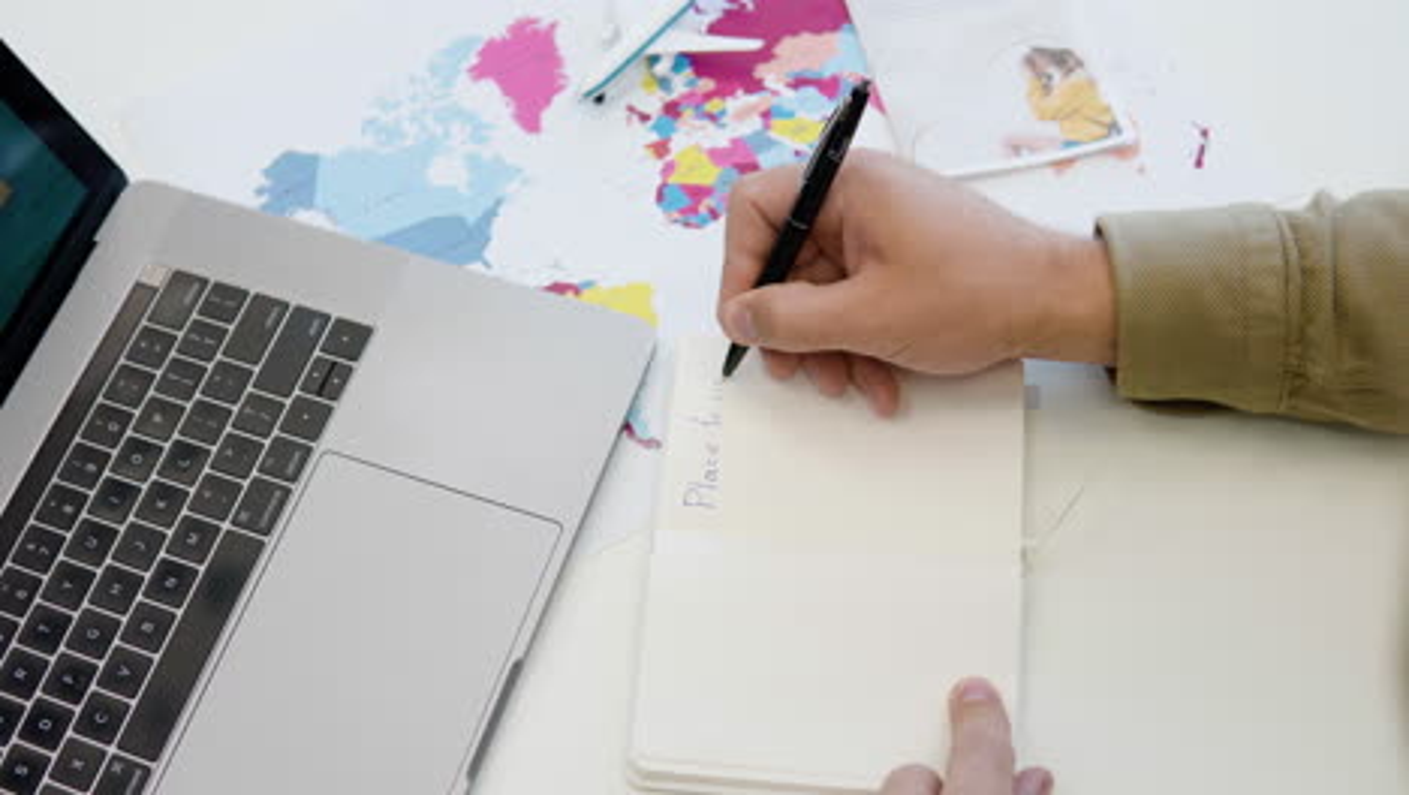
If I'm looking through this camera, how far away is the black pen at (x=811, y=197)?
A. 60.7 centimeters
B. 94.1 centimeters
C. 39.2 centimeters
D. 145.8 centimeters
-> A. 60.7 centimeters
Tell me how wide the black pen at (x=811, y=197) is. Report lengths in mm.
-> 10 millimeters
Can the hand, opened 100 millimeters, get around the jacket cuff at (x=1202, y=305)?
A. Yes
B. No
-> A. Yes
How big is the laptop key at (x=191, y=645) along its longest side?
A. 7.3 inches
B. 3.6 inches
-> B. 3.6 inches
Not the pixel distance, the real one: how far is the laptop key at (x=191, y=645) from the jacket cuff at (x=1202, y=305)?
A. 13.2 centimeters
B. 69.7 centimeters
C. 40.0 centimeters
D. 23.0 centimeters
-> C. 40.0 centimeters
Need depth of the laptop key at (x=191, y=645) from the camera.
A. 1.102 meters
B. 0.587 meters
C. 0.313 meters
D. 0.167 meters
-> B. 0.587 meters
